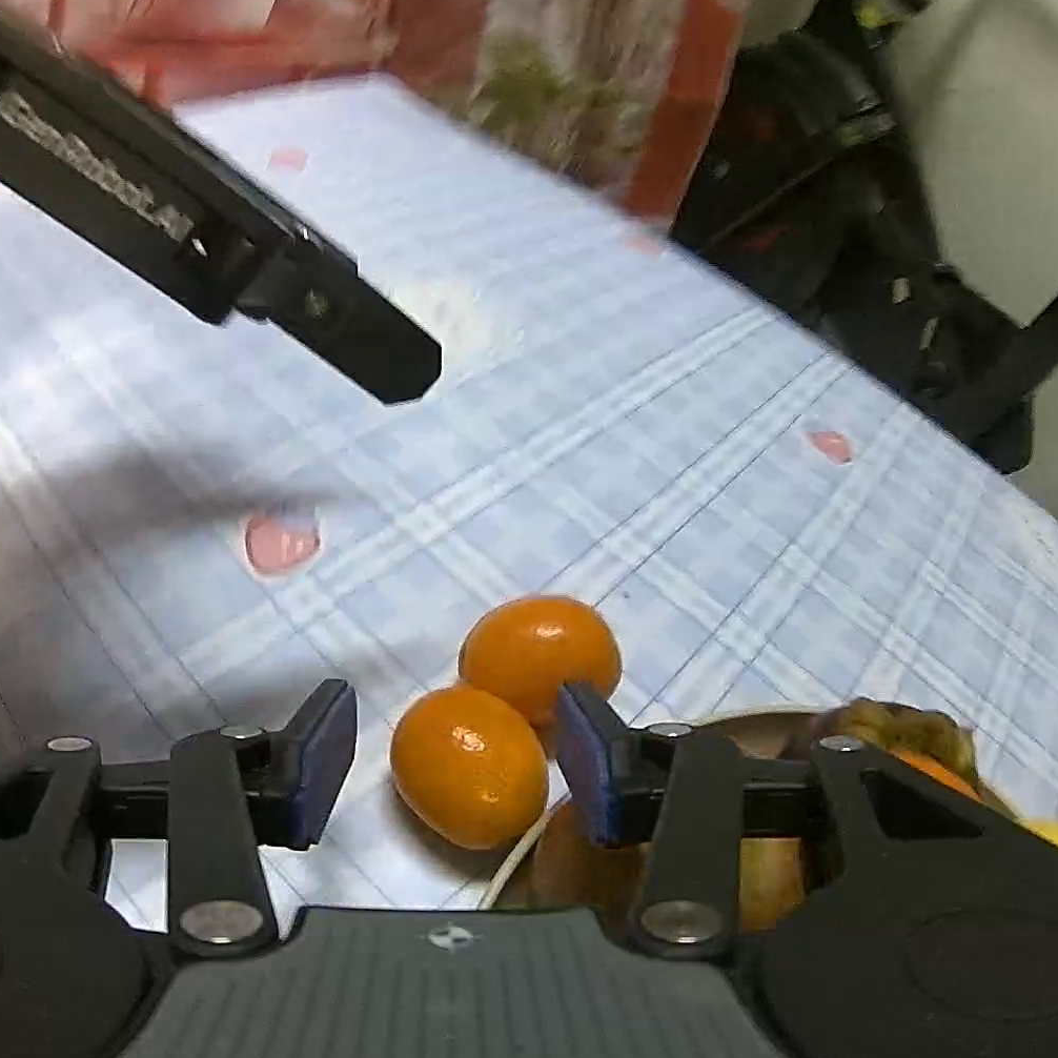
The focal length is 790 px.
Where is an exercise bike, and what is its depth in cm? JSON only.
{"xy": [810, 200], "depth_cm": 102.0}
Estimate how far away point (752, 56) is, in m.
1.04
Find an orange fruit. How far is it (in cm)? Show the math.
Location: (470, 770)
Edge pixels: (419, 817), (521, 715)
Span in pixels = √((521 - 419)² + (817 - 715)²) = 144 px
Physical span ≈ 3.4 cm
Distance from the camera = focal length × physical span / span in pixels = 790 × 3.4 / 144 = 18.7 cm
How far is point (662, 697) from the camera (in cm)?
22.6
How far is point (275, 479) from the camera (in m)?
0.26
